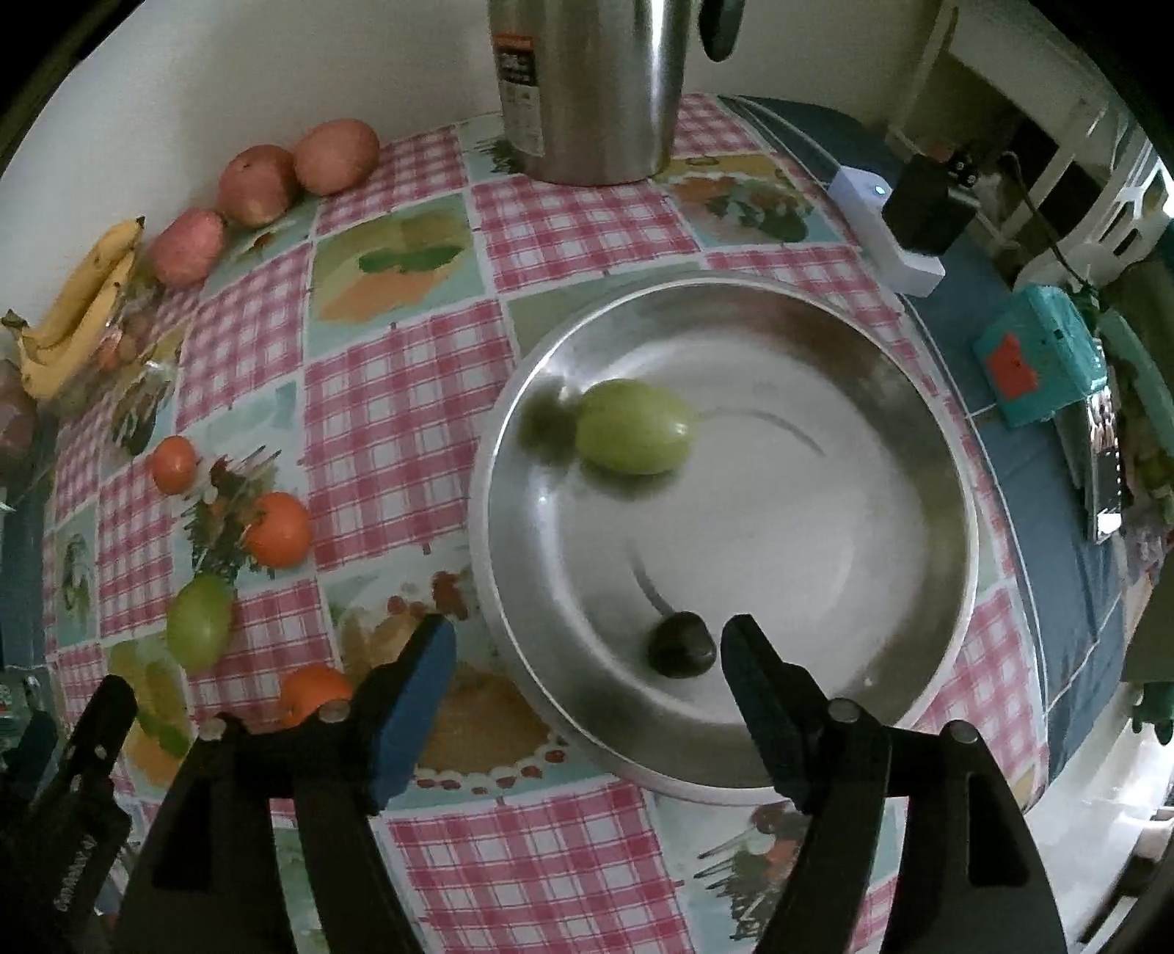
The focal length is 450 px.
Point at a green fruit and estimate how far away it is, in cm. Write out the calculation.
Location: (629, 425)
Edges: (576, 416), (691, 438)
Size in the image = √((691 − 576)² + (438 − 416)²) = 117 px
Physical size ≈ 4.6 cm
Distance = focal length × physical size ÷ size in the image = 450 × 4.6 ÷ 117 = 17.7 cm
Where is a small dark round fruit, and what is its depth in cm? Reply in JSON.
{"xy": [682, 650], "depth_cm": 16.4}
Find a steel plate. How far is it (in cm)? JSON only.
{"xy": [817, 508], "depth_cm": 19.5}
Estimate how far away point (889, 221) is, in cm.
21.0
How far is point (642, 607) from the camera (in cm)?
18.5
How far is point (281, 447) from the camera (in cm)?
20.6
